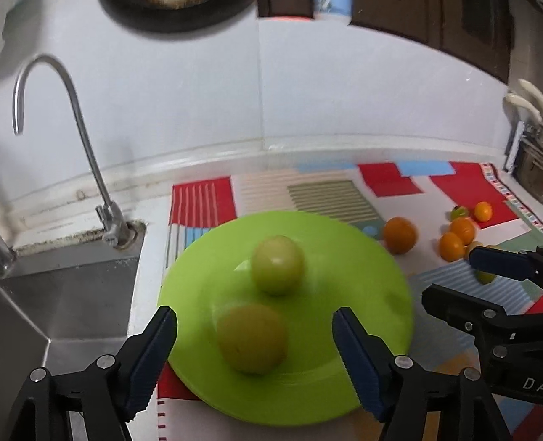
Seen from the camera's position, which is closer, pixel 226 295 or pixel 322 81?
pixel 226 295

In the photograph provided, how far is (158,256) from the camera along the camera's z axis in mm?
268

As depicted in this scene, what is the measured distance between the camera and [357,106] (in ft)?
1.239

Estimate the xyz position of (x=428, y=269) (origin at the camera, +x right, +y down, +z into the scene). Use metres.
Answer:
(0.176, 0.050, 0.247)

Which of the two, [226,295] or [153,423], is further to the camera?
[226,295]

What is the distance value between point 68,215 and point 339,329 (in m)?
0.441

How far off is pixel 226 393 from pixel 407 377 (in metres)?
0.125

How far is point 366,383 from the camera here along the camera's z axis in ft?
0.230

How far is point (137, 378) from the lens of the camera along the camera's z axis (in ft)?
0.207

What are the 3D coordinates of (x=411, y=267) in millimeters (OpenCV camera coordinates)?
(155, 48, 250)

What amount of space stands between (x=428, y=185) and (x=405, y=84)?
0.596 ft

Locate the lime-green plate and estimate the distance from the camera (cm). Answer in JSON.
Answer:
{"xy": [342, 260], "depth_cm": 24.7}

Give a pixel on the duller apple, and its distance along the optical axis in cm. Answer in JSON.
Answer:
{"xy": [252, 344], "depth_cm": 14.4}

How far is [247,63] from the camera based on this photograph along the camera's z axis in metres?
0.305

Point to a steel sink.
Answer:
(26, 315)

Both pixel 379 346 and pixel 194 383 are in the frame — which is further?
pixel 194 383

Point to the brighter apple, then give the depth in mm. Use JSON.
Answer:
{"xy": [277, 265], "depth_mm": 201}

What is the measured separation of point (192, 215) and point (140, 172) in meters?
0.125

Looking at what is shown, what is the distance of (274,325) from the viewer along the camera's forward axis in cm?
15.6

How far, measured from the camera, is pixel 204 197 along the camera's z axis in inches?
13.71

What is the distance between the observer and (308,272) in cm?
24.1

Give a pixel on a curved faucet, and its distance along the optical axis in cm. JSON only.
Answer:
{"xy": [89, 159], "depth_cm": 23.6}
